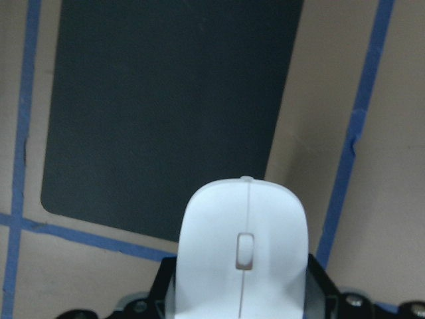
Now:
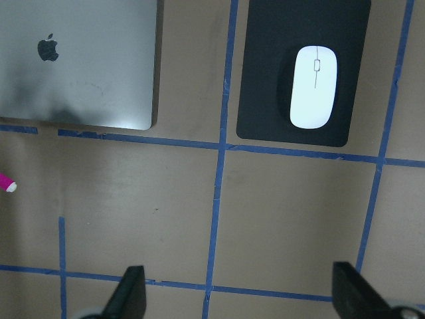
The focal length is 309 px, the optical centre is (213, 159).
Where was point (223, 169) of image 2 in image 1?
[18, 263]
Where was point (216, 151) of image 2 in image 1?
[7, 228]
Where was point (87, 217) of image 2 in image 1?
out of view
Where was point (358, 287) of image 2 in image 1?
on the gripper
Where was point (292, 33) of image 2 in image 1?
[151, 23]
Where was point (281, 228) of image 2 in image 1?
out of view
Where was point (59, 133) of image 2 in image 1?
out of view
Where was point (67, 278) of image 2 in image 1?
out of view
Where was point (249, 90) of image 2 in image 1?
[66, 124]
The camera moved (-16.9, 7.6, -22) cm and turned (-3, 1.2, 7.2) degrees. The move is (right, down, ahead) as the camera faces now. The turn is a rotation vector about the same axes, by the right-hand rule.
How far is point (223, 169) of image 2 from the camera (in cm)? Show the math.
Match in image 1: (18, 263)
Lens distortion: small
Corrected for the turn = (18, 263) rotated by (3, -1.2, -7.2) degrees = (26, 270)
Disparity in x = 26 - 223 = -197 px
Pixels from centre = 26 - 213 = -187 px
Depth = (focal length * move right - pixels from centre * move ahead) / disparity = (309 * (-16.9) - (-187) * (-22)) / (-197) = (-5222.1 - 4114) / (-197) = -9336.1 / (-197) = 47.4 cm
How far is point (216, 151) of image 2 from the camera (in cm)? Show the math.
Match in image 1: (7, 228)
Lens distortion: small
Corrected for the turn = (7, 228) rotated by (3, -1.2, -7.2) degrees = (10, 238)
Disparity in x = 10 - 216 = -206 px
Pixels from centre = 10 - 213 = -203 px
Depth = (focal length * move right - pixels from centre * move ahead) / disparity = (309 * (-16.9) - (-203) * (-22)) / (-206) = (-5222.1 - 4466) / (-206) = -9688.1 / (-206) = 47.0 cm
